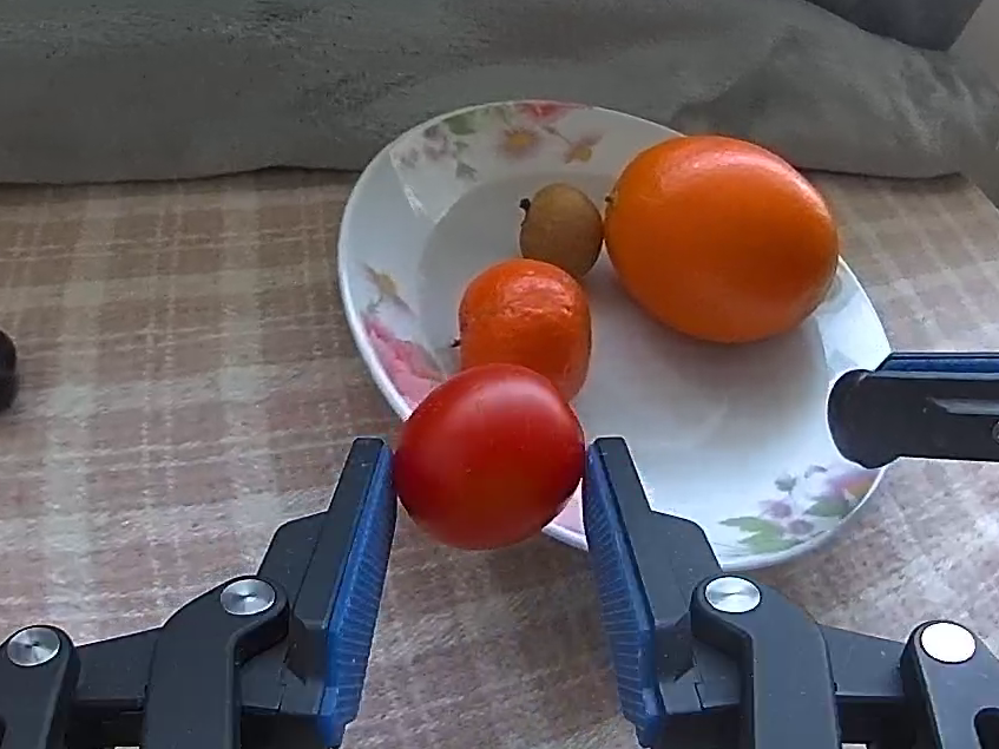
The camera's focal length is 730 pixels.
Prompt: Would you advise leaving a bigger empty area for the small red tomato at (487, 465) than for the tangerine at (723, 241) on a desk?
Response: no

Prompt: To help a person at the camera spot the tangerine at (723, 241), should I tell them it's left or right of the small red tomato at (487, 465)?
Response: right

Prompt: A shout from the camera bounces off each object. Which of the small red tomato at (487, 465) or the tangerine at (723, 241) sends its echo back quicker?
Response: the small red tomato

Prompt: Which direction, right or left from the camera's perspective, does the tangerine at (723, 241) travel if someone pushes it directly toward the small red tomato at (487, 465)?
Response: left

Prompt: Held up at the same distance, which would hide a smaller area of the wall behind it, the small red tomato at (487, 465) or the tangerine at (723, 241)?
Response: the small red tomato

